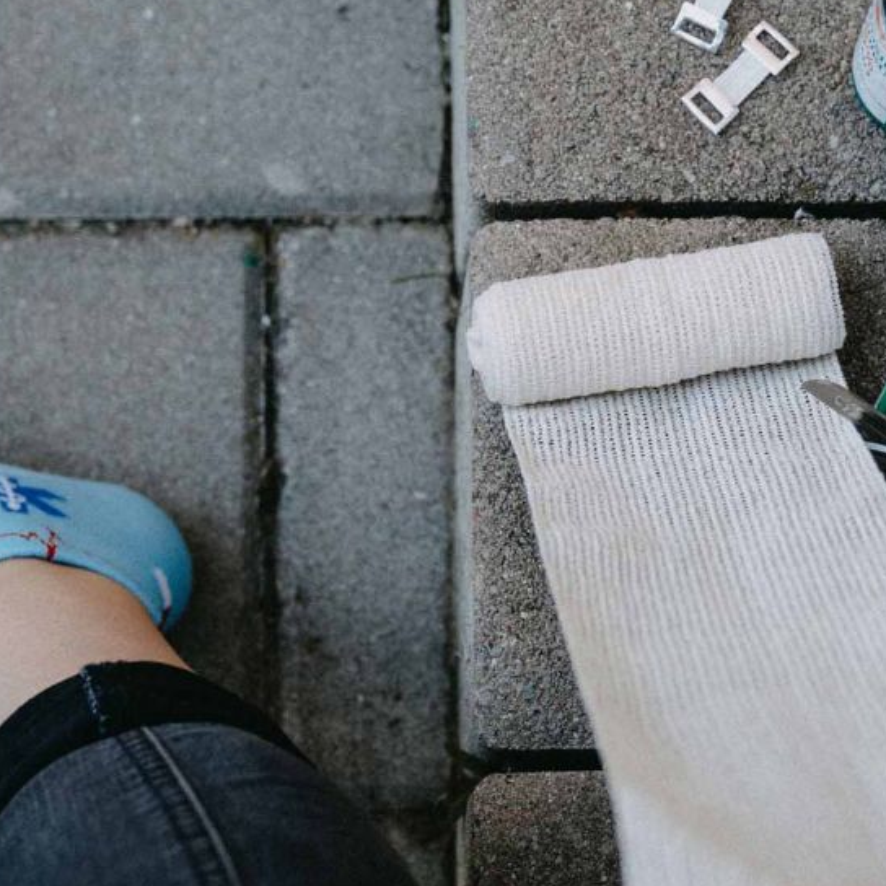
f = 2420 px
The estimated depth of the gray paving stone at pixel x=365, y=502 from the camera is 83.7 cm.
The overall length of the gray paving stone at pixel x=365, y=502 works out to 19.9 cm.
